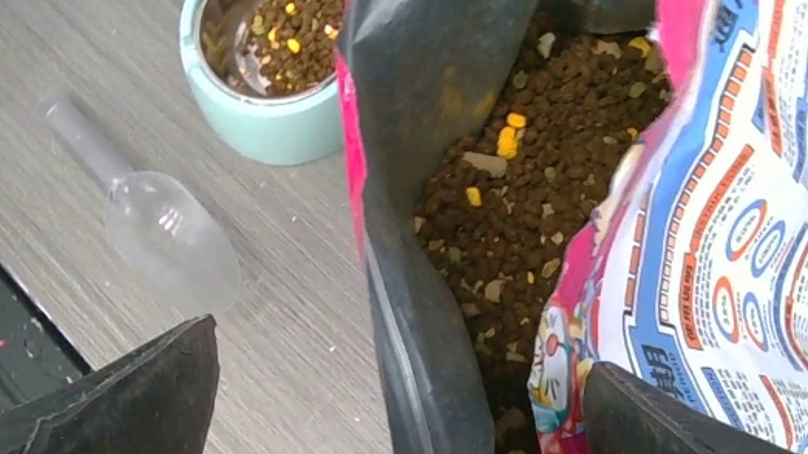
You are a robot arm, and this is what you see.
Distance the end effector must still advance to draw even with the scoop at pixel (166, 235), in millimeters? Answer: 247 mm
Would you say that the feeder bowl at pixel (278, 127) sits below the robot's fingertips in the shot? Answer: no
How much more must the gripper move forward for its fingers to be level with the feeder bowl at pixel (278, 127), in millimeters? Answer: 280 mm
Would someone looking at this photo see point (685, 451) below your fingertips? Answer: yes
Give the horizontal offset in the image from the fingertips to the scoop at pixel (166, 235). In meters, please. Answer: 0.165 m left
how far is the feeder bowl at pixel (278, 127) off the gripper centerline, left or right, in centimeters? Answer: 8.0 cm left
